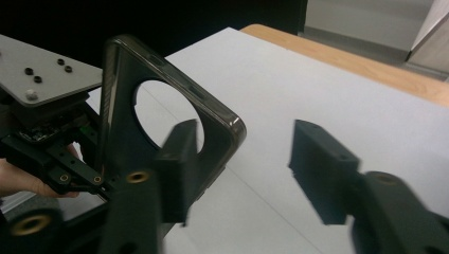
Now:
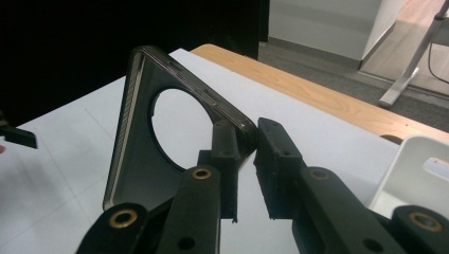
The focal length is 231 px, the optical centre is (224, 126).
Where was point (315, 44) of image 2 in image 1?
[356, 34]
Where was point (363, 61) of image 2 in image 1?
[412, 53]
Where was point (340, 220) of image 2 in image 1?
on the gripper
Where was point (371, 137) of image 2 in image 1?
out of view
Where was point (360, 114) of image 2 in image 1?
[442, 95]
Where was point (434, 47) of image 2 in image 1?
out of view
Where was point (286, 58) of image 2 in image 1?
hidden
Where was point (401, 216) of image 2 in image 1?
on the gripper
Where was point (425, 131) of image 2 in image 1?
out of view
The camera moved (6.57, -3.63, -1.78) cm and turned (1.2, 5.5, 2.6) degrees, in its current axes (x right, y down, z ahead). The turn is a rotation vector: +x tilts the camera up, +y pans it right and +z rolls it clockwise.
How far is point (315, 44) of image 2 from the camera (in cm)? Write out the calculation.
Match in image 1: (356, 34)
Lens distortion: small
Corrected for the turn = (356, 34) rotated by (-1.2, -5.5, -2.6) degrees = (323, 39)
Shift in x = 323 − 315 = 8 px, too small to triangulate
Depth by eye ≈ 173.4 cm
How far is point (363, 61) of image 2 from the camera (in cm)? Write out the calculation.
Match in image 1: (412, 53)
Lens distortion: small
Corrected for the turn = (412, 53) rotated by (-1.2, -5.5, -2.6) degrees = (374, 56)
Shift in x = 374 − 363 = 11 px
Pixels from centre = 374 − 224 = 150 px
Depth = (focal length × move right − pixels from centre × move ahead) ÷ shift = (231 × 6.57 − 150 × (-1.78)) ÷ 11 = (1517.67 − (-267)) ÷ 11 = 1784.67 ÷ 11 = 162.2 cm
